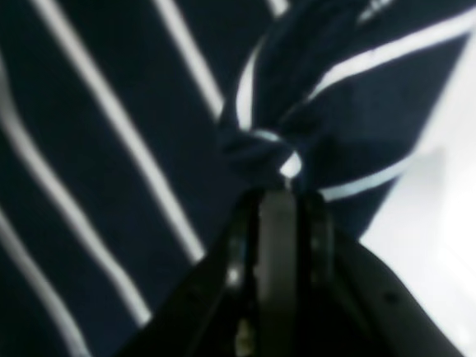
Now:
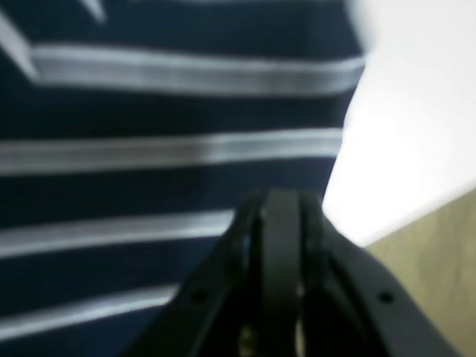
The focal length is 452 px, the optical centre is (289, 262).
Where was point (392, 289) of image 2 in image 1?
on the gripper
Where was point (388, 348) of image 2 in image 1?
on the gripper
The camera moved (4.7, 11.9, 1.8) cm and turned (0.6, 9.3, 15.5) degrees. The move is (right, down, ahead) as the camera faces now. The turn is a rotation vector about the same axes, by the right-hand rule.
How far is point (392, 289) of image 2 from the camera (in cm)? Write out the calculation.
In image 1: it moves with the camera, so can't triangulate
Depth ≈ 8.2 cm
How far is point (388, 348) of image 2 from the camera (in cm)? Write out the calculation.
In image 1: it moves with the camera, so can't triangulate
Depth ≈ 6.9 cm
